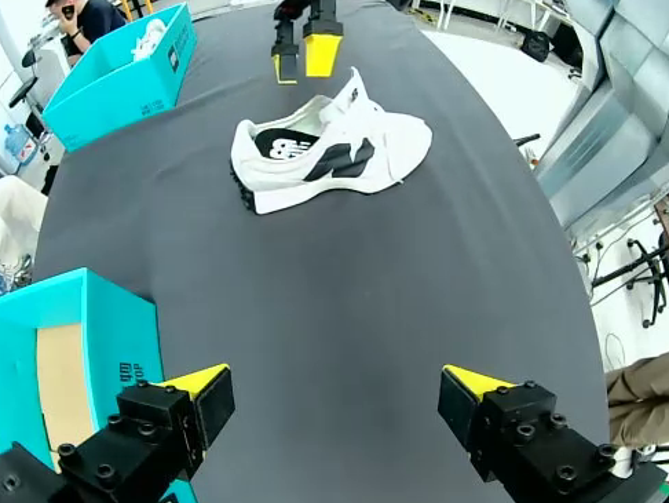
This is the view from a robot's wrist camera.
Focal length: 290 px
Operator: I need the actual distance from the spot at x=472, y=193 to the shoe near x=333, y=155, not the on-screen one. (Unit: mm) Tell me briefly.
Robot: approx 232 mm
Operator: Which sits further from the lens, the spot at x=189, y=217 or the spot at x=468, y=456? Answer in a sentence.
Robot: I think the spot at x=189, y=217.
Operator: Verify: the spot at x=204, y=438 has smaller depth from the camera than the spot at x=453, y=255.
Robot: yep
